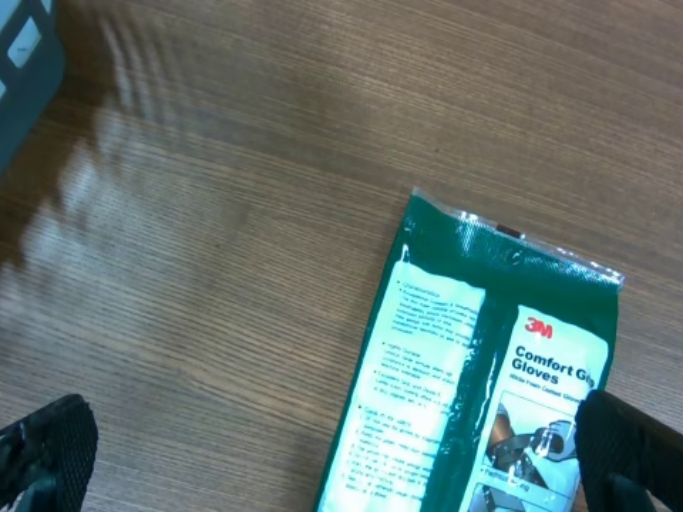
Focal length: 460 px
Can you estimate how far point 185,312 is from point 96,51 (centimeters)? about 16.3 cm
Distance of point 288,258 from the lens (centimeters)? about 25.4 cm
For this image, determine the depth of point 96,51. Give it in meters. about 0.266 m
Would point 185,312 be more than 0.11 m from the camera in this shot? yes
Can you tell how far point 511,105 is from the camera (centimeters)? about 29.6 cm
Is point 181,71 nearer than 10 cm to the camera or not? no
